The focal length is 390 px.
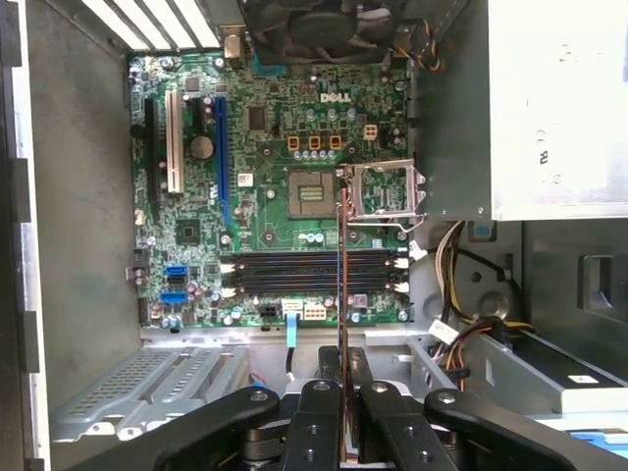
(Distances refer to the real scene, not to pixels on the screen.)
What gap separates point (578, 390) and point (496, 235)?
6.84 inches

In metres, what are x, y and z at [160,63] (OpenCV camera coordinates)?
(-0.136, -0.155, 0.338)

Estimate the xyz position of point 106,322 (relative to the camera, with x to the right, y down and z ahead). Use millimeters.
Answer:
(-163, 65, 301)

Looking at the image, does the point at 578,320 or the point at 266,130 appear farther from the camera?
the point at 266,130

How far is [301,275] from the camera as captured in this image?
13.48 inches

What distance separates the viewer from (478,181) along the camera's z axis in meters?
0.218

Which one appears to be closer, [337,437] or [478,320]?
[337,437]

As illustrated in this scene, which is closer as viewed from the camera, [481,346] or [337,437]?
[337,437]

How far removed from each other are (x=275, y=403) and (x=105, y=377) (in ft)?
0.794

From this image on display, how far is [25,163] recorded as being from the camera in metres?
0.193

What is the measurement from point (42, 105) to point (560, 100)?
30.0 centimetres

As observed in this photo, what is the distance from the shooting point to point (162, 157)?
0.340 metres

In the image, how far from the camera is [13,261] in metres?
0.192

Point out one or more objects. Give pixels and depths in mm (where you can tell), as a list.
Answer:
- green motherboard (266, 185): 345 mm
- processor socket (312, 191): 344 mm
- ram (342, 266)

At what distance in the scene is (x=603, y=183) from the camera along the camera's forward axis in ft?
0.668

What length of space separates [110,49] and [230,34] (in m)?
0.100

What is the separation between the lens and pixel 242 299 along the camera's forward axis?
0.349 meters

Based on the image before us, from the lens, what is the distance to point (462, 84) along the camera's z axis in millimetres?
237
